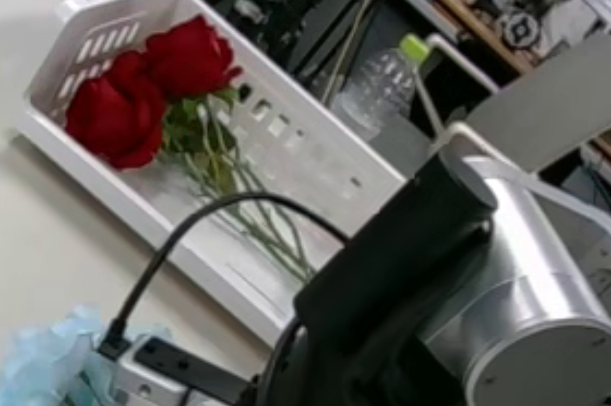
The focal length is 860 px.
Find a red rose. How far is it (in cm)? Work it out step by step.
Location: (190, 57)
Opposite edges: (150, 76), (227, 45)
Apparent size = sqrt((227 - 150)**2 + (76 - 45)**2) = 83 px
True size ~ 7.9 cm
Distance = focal length * true size / apparent size = 860 * 7.9 / 83 = 81.9 cm
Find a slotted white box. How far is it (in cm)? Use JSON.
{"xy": [284, 136], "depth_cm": 89.6}
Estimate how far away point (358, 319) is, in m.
0.35
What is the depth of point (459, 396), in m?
0.35
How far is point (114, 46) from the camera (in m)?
0.80
